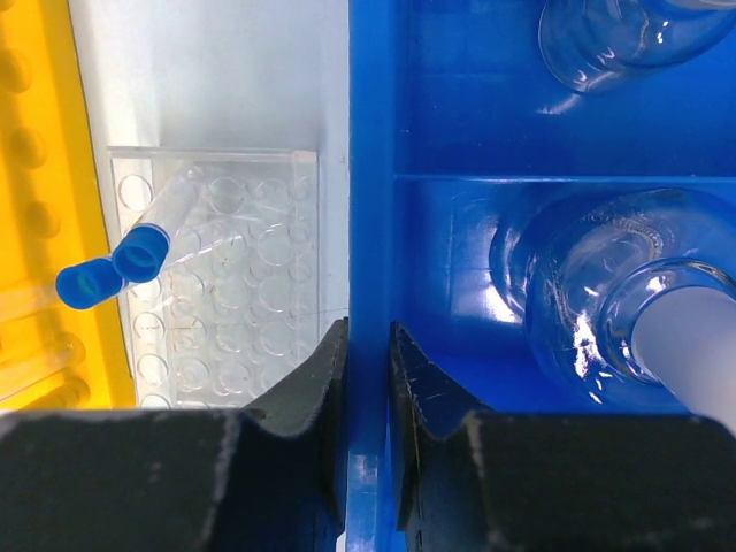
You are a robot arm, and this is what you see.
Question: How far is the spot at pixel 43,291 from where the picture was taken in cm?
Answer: 20.8

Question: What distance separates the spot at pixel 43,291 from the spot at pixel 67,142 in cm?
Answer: 7.0

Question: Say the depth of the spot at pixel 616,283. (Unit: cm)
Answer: 14.4

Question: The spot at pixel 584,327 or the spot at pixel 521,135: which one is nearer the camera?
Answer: spot at pixel 584,327

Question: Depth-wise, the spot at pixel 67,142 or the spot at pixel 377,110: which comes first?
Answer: spot at pixel 377,110

